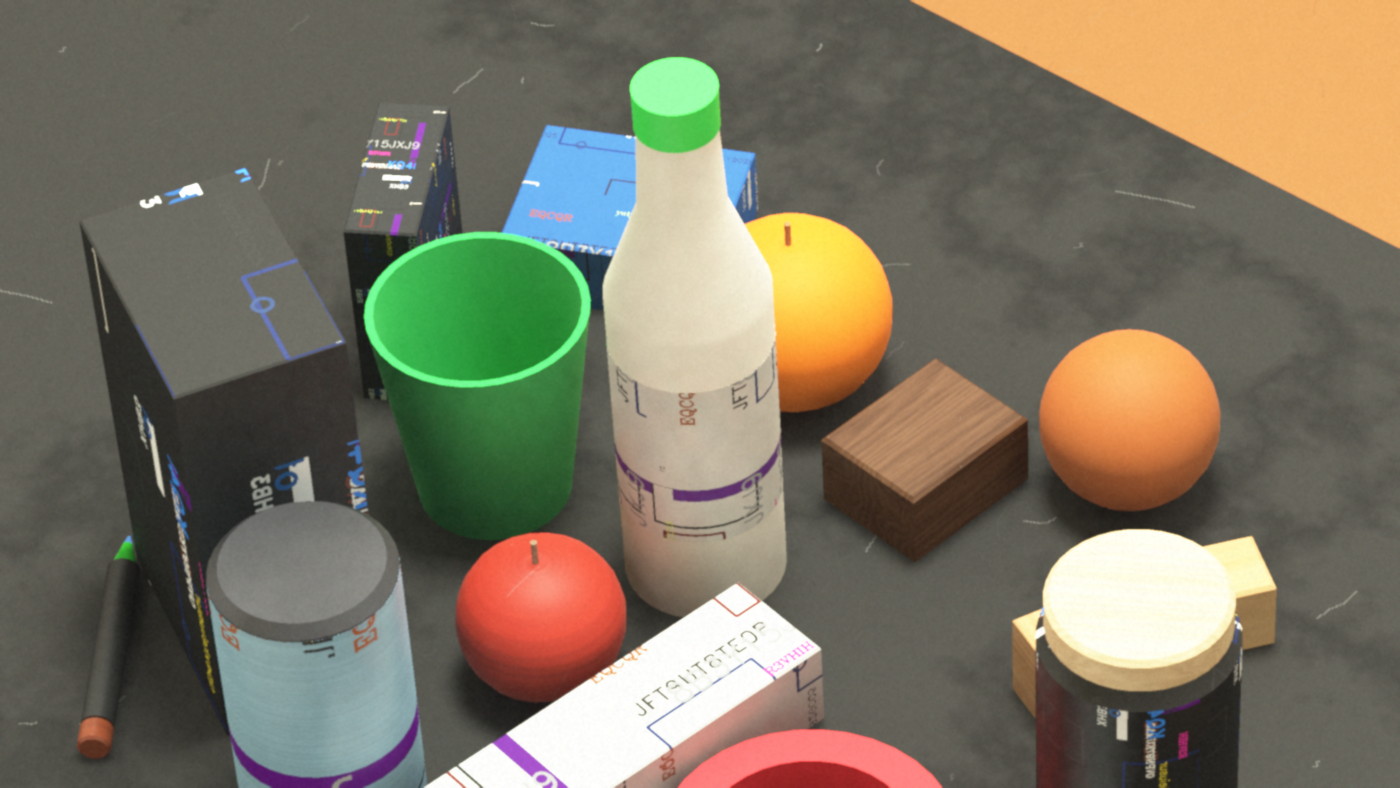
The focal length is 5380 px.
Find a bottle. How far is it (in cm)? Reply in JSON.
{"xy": [692, 362], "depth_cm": 187.9}
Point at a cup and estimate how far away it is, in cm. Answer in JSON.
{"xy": [484, 377], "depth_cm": 202.5}
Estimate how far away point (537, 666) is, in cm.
190.8
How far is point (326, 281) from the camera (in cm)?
211.0
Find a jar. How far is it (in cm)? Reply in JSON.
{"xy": [1138, 667], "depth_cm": 173.4}
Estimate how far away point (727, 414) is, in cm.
190.0
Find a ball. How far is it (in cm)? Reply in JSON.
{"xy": [1129, 420], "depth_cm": 195.2}
